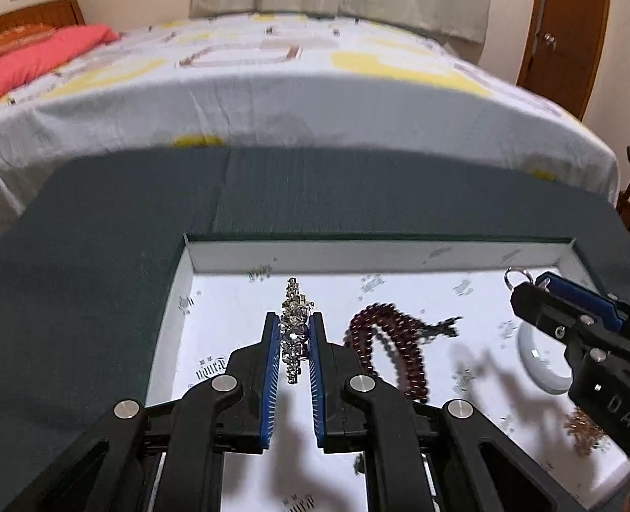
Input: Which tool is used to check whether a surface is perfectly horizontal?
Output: A spirit level.
Input: how far the dark green mat @ column 38, row 324 from the shallow white tray @ column 242, row 260
Output: 16.6 cm
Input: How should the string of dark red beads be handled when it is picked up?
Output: It should be gripped gently and lifted slowly so that the string does not snag or break.
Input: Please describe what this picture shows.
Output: A black gripper holds a sparkling, jewelled item above a white box or tray containing a string of dark red beads and other small items, with a bed in the background.
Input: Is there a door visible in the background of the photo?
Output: Yes, there is.
